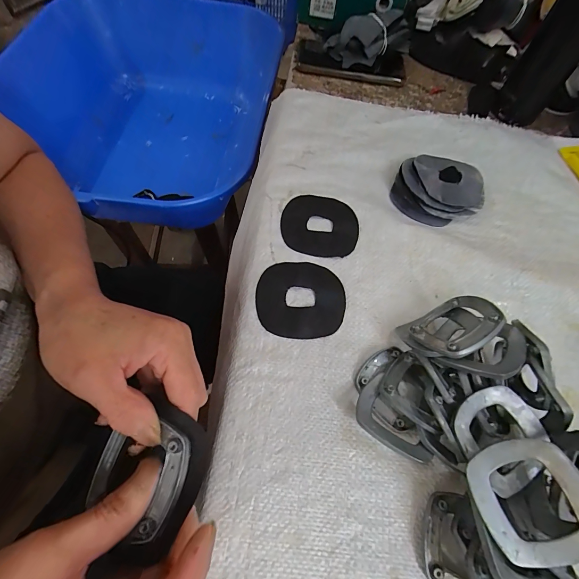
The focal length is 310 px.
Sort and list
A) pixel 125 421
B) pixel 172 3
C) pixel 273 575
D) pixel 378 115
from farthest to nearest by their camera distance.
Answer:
pixel 172 3, pixel 378 115, pixel 273 575, pixel 125 421

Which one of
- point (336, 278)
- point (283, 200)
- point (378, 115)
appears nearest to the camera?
point (336, 278)

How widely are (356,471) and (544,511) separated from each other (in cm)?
11.9

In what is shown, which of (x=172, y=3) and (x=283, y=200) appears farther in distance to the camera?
(x=172, y=3)

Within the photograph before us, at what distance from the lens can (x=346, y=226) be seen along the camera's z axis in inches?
13.21

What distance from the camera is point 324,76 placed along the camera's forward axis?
46.2cm

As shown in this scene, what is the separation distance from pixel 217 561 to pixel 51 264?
221mm

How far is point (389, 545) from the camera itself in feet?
0.700

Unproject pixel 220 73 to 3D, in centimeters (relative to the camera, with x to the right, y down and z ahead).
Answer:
(-17.6, -55.1, 79.9)

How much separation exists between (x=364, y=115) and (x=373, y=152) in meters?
0.070

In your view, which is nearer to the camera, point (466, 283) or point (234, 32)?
point (466, 283)

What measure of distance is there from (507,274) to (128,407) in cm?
35.0

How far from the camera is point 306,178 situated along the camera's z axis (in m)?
0.364

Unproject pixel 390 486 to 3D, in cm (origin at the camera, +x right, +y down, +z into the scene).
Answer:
(7.4, 14.4, 23.0)

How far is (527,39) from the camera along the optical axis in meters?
0.471

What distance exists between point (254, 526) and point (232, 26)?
94.8cm

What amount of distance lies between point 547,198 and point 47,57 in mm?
991

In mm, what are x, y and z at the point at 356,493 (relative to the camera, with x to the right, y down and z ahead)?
(48, 147, 226)

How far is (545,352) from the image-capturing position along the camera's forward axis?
0.707 ft

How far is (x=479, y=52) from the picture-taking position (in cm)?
55.2

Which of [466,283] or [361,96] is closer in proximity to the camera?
[466,283]

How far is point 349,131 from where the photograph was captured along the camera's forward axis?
0.412m

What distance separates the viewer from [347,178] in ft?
1.218
